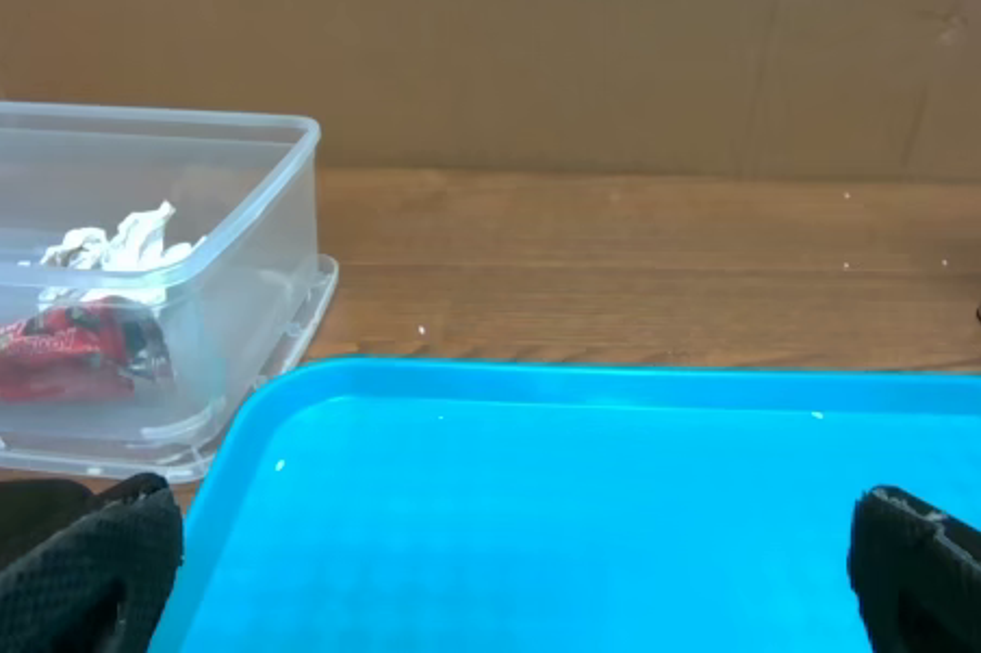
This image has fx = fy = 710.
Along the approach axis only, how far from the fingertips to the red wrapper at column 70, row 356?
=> Roughly 7.1 in
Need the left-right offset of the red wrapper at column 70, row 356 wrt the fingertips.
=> 7.5 in to the left
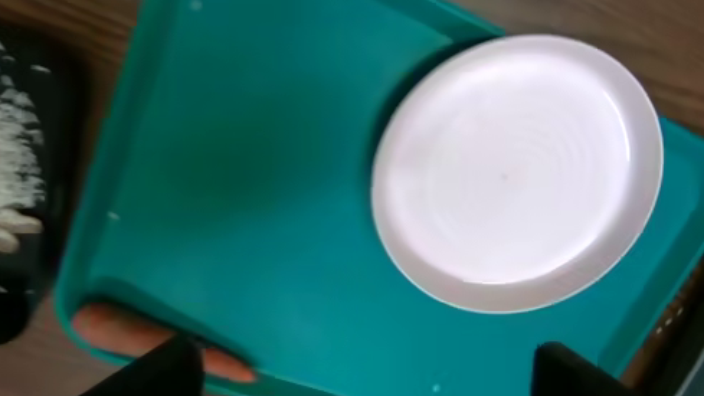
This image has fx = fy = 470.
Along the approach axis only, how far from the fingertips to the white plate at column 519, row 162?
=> Roughly 8.8 in
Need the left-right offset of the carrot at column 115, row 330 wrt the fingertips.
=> 6.4 in to the left
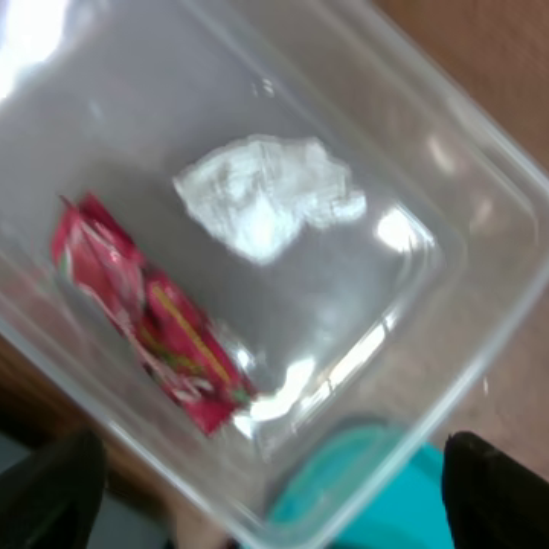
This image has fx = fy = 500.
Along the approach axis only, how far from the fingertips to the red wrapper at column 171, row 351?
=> Roughly 4.8 in
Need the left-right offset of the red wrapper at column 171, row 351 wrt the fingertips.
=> 1.9 in to the left
